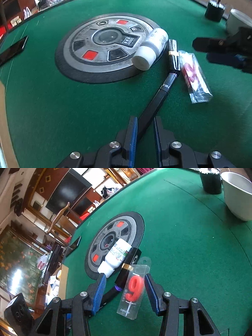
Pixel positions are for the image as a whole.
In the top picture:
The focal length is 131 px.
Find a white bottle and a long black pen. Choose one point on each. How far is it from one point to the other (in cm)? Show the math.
White bottle: at (152, 48), depth ~ 18.3 cm
Long black pen: at (157, 96), depth ~ 15.9 cm
Gap in the image plane ~ 6.8 cm
Depth gap = 18.3 - 15.9 = 2.4 cm
Total distance = sqrt(gap in the image plane**2 + depth gap**2) = sqrt(6.8**2 + 2.4**2) = 7.2 cm
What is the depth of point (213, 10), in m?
0.31
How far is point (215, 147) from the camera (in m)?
0.13
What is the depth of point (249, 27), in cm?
23.3
